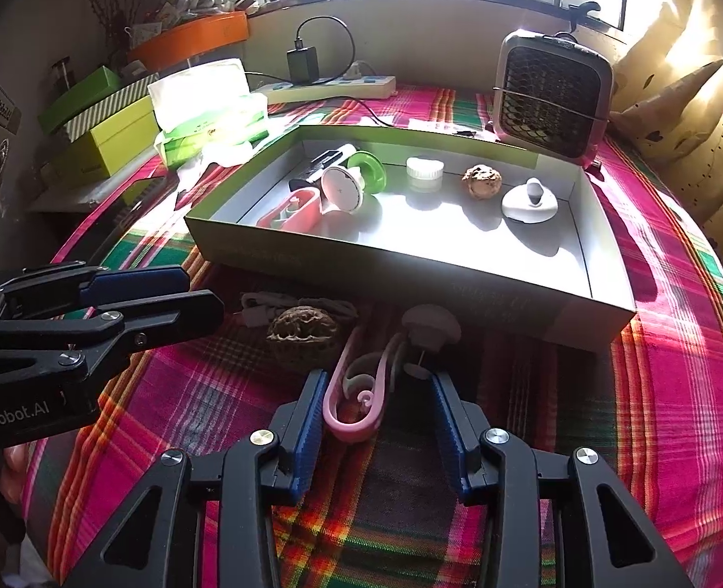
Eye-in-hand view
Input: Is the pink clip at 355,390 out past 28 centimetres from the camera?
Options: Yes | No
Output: No
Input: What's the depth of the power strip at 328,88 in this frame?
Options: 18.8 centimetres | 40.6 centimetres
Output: 40.6 centimetres
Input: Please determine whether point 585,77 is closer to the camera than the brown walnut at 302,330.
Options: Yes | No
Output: No
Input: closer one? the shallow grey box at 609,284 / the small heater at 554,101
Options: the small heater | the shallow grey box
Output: the shallow grey box
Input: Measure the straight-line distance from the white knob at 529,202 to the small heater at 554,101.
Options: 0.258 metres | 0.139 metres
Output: 0.139 metres
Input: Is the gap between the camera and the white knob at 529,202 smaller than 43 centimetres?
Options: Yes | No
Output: Yes
